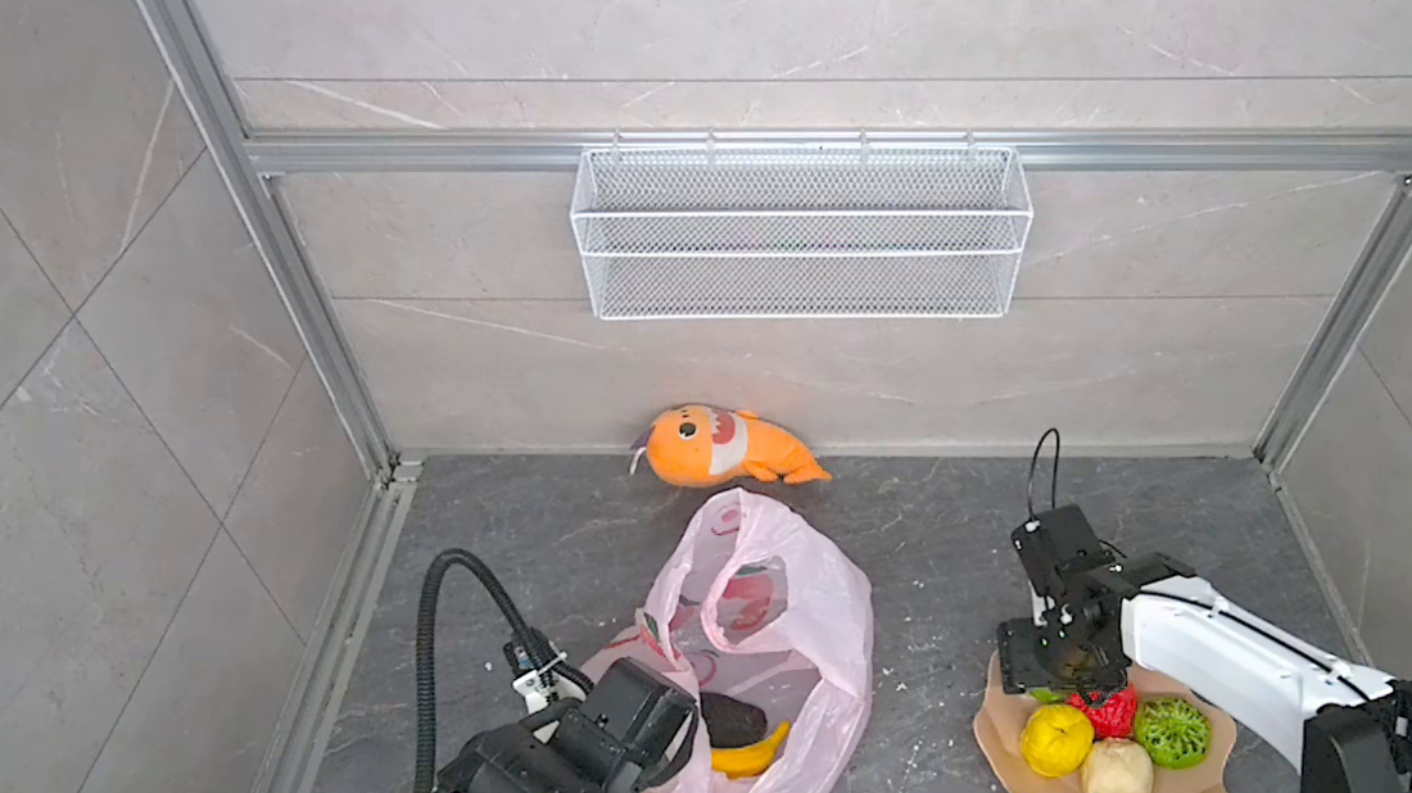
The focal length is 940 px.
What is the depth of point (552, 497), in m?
1.189
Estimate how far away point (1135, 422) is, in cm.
123.7
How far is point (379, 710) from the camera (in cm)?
99.6
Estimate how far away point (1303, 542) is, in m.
1.213
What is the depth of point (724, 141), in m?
0.918
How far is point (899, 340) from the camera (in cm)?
113.5
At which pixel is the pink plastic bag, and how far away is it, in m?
(772, 624), 0.840 m
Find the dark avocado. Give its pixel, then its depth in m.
(729, 721), 0.933 m
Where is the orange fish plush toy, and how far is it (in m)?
(691, 447), 1.121 m
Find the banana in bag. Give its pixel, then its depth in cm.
(737, 758), 93.5 cm
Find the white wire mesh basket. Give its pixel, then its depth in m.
(937, 247), 0.899 m
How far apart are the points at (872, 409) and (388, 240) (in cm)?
60.0
